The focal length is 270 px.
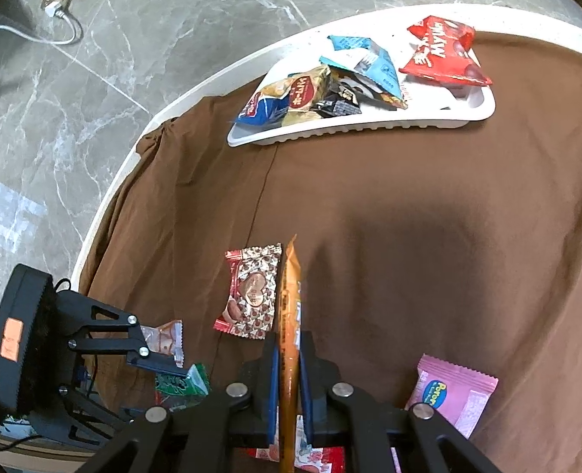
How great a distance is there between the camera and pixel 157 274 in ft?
1.02

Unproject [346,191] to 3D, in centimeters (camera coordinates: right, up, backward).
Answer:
(4.6, 3.8, -21.4)

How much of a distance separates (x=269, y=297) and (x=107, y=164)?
57.0cm

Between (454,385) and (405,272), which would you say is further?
(405,272)

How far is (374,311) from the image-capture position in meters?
0.16

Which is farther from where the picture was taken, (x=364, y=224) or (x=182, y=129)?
(x=182, y=129)

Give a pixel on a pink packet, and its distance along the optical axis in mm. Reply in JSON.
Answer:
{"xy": [452, 393], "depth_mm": 101}

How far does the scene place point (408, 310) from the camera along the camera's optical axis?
0.481 feet

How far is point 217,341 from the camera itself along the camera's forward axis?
21.4 cm

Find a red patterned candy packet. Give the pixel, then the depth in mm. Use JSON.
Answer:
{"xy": [250, 294], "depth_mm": 199}

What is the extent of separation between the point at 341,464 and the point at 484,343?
0.371ft

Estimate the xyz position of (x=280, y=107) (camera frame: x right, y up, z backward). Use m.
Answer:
(-0.011, 0.152, -0.283)

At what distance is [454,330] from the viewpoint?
126 millimetres

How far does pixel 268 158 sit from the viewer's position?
292 millimetres

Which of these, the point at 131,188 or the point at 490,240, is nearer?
the point at 490,240

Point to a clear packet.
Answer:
(166,337)

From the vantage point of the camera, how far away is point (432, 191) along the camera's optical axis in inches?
6.80

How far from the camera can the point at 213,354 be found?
8.21 inches

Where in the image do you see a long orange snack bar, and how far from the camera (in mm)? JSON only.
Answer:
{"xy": [287, 339], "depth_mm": 88}

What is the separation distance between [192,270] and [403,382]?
0.23m

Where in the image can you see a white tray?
[370,124]

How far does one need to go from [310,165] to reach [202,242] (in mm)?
144
